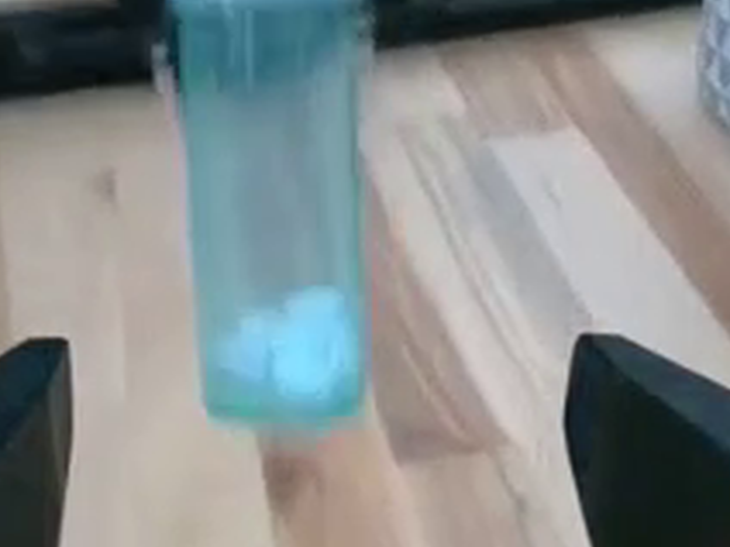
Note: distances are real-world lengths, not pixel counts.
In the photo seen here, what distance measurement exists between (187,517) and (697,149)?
295mm

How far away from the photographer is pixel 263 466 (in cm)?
37.7

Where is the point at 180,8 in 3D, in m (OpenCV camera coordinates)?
(-0.023, -0.033, 0.137)

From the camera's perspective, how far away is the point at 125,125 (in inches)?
21.74

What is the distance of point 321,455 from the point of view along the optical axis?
0.381 m

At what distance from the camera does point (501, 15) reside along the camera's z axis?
613 millimetres

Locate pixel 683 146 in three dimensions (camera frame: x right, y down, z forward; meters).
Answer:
(0.142, -0.059, 0.525)

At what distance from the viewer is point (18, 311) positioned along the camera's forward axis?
0.440 meters

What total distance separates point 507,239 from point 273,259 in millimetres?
338

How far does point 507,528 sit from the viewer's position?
0.358 m

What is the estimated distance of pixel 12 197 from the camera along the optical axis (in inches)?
19.86

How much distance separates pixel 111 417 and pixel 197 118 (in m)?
0.271

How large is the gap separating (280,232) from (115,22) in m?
0.495

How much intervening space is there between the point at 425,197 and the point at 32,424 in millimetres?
418

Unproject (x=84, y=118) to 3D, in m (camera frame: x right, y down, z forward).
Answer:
(-0.146, -0.080, 0.559)

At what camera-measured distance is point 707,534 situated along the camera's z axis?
0.086m

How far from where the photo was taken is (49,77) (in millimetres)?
572

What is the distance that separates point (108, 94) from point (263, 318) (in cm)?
46.2
